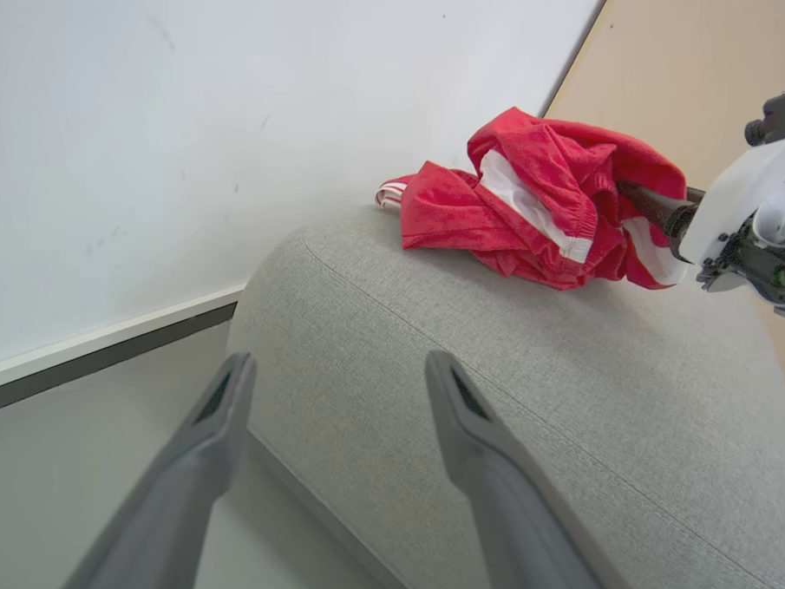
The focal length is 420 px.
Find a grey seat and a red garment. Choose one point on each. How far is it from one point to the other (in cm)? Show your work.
Grey seat: pixel (628, 378), depth ≈ 34.0 cm
Red garment: pixel (539, 215), depth ≈ 35.8 cm
Offset in the image plane ≈ 15.2 cm
Depth offset = 35.8 - 34.0 = 1.8 cm
Distance = √(offset in the image plane² + depth offset²) = √(15.2² + 1.8²) = 15.3 cm
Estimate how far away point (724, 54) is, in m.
1.08
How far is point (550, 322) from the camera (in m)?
0.37
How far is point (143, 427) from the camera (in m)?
0.57
